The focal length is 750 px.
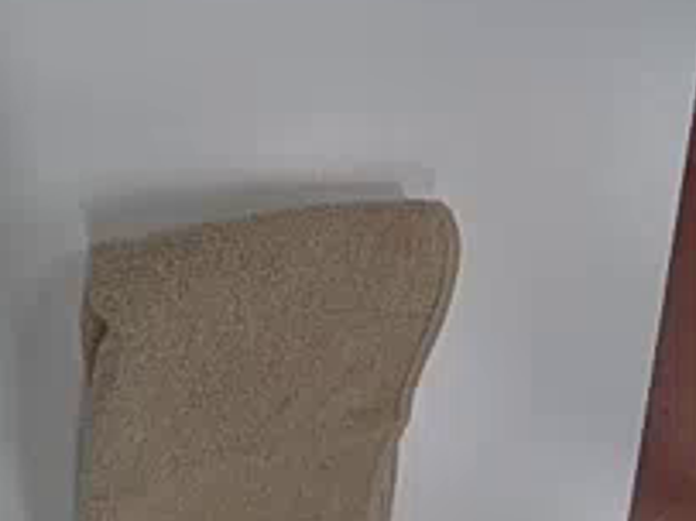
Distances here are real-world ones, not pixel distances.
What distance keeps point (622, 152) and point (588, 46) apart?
0.081m

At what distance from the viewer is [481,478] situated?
0.494m

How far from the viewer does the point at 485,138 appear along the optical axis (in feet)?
1.297

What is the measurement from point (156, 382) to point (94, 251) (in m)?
0.056

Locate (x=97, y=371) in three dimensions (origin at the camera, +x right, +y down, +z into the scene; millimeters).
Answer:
(-95, 42, 269)

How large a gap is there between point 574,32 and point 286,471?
26.9 cm

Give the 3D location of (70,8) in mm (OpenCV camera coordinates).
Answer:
(-92, -84, 239)

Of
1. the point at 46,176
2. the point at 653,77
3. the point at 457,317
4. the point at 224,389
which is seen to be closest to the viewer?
the point at 46,176

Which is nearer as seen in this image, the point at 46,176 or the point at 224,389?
the point at 46,176

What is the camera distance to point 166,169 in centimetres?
27.9

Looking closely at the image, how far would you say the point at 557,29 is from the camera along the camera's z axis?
1.336 ft

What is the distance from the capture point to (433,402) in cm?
43.6

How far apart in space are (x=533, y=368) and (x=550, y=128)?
0.154 metres

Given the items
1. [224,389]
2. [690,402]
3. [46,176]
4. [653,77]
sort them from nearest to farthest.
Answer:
[46,176]
[224,389]
[653,77]
[690,402]

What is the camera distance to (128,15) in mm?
253

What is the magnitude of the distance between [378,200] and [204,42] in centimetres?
12.0

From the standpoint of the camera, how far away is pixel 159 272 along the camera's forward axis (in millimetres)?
267

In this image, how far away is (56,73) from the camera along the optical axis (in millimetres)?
241

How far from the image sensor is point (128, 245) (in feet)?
0.885

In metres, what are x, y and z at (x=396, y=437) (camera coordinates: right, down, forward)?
(0.023, 0.090, 0.383)

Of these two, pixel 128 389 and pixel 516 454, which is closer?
pixel 128 389

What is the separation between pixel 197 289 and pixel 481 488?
298 mm

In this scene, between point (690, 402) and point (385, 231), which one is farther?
point (690, 402)
